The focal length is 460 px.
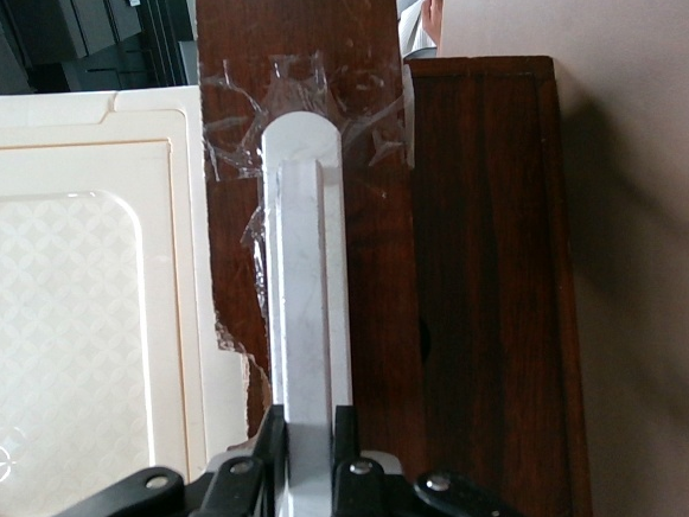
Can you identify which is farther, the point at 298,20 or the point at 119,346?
the point at 119,346

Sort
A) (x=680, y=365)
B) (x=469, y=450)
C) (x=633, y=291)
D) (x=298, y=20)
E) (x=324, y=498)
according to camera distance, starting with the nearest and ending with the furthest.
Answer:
(x=324, y=498) < (x=298, y=20) < (x=680, y=365) < (x=633, y=291) < (x=469, y=450)

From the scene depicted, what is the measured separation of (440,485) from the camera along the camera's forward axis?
0.11m

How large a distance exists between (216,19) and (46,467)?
28.3 cm

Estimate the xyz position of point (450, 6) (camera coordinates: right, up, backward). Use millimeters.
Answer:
(109, 262, -477)

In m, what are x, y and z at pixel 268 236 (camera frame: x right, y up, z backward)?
(-0.026, 0.007, -0.155)

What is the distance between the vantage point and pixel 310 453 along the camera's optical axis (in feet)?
0.46

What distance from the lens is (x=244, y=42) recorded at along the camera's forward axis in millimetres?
171

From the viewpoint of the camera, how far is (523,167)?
28.3 cm

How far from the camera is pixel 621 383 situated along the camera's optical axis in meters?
0.25

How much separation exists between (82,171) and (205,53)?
16.2 centimetres

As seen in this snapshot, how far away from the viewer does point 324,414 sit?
14.0 cm

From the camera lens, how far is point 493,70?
0.28 metres

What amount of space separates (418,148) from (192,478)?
0.25 metres

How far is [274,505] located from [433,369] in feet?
0.55

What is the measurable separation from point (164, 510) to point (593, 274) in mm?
254

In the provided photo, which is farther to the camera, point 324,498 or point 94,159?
point 94,159

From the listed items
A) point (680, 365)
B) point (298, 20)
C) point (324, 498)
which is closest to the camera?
point (324, 498)

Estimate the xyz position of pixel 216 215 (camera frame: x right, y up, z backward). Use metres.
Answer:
(-0.049, 0.017, -0.175)

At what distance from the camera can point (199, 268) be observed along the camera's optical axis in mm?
287

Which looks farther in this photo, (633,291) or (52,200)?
(52,200)

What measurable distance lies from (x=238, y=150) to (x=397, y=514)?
0.433 feet

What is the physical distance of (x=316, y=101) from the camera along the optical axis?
17.2cm
